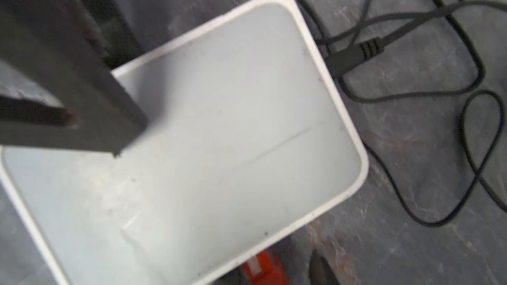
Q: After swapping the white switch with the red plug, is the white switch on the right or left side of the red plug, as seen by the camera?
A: Right
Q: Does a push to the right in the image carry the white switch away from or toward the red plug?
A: Toward
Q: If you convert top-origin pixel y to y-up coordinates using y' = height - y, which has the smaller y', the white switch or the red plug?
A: The red plug
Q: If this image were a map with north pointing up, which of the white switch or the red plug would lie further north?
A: The white switch
